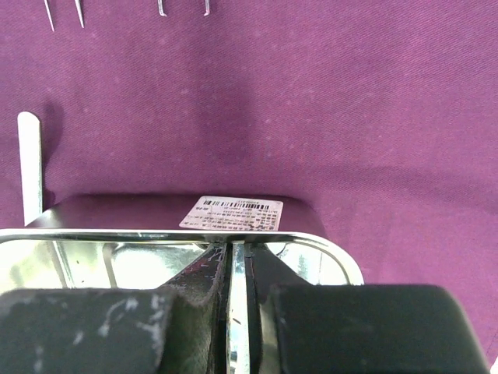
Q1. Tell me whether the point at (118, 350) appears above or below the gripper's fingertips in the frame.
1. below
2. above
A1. 1. below

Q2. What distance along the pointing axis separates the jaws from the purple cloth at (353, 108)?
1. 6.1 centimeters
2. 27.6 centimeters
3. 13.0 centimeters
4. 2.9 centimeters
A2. 4. 2.9 centimeters

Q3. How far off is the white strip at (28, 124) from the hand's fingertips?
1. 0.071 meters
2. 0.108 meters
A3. 2. 0.108 meters

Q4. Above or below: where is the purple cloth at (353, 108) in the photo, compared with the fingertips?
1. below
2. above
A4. 2. above

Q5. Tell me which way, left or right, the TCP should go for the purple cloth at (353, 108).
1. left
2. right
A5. 2. right

